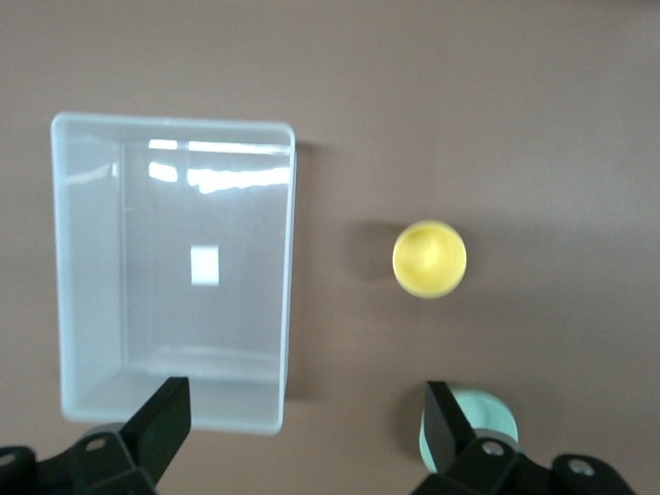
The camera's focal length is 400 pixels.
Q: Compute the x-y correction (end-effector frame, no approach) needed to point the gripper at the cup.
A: Right 127 millimetres and up 25 millimetres
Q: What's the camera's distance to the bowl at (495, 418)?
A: 509 millimetres
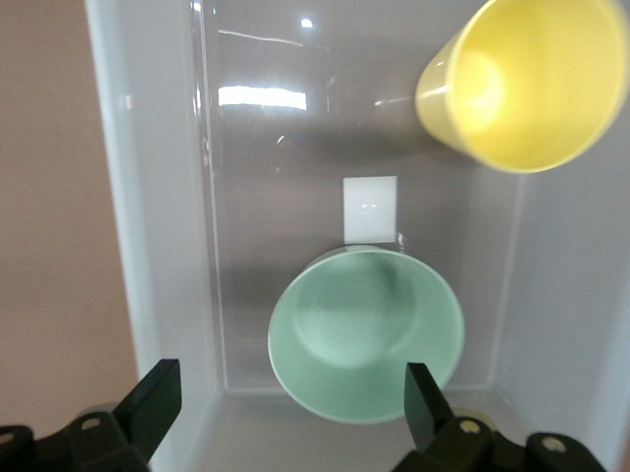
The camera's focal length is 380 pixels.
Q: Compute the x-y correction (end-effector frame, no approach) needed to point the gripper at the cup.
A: Right 129 millimetres and up 149 millimetres
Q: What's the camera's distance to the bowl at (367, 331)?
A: 285 millimetres
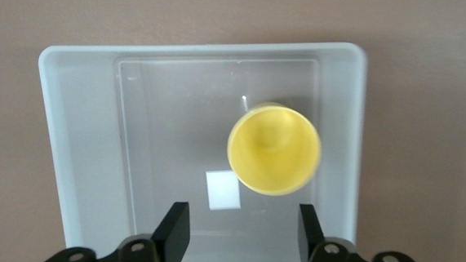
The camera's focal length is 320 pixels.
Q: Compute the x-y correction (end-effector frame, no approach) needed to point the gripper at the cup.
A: Right 21 millimetres and up 5 millimetres
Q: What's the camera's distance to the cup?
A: 348 millimetres
